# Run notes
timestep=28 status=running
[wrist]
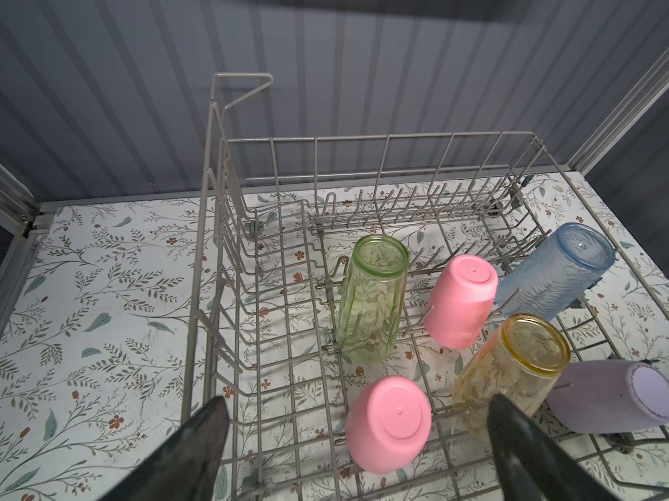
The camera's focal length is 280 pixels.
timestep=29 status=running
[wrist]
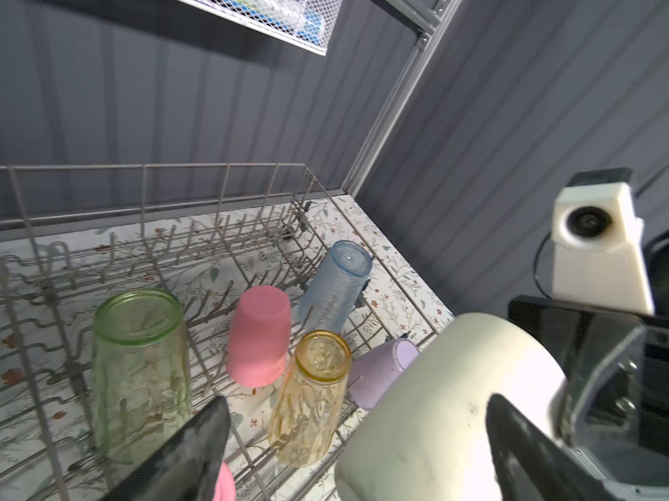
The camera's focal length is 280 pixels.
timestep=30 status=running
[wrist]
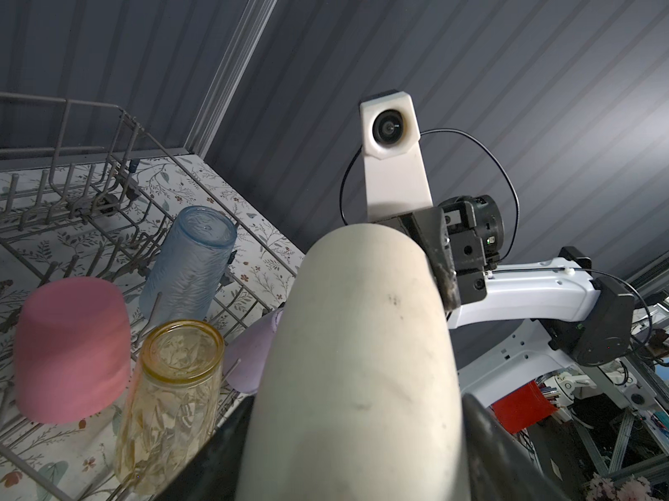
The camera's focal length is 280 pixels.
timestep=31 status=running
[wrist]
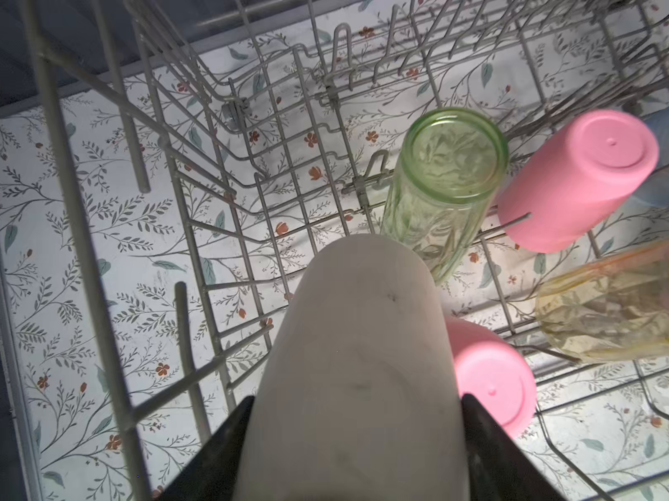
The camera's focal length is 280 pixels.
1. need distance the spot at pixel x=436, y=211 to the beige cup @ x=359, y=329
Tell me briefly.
Straight line: 4.0 inches.
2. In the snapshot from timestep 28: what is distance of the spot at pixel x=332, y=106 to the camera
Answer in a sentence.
It's 19.1 inches away.
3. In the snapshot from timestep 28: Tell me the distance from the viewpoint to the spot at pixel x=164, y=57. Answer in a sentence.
I'd say 15.7 inches.
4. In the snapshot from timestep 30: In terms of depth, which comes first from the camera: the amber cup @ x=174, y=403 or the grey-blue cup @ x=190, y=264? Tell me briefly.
the amber cup
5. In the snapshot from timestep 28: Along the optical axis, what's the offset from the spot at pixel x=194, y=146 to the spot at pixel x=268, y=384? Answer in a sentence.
Depth difference is -4.9 inches.
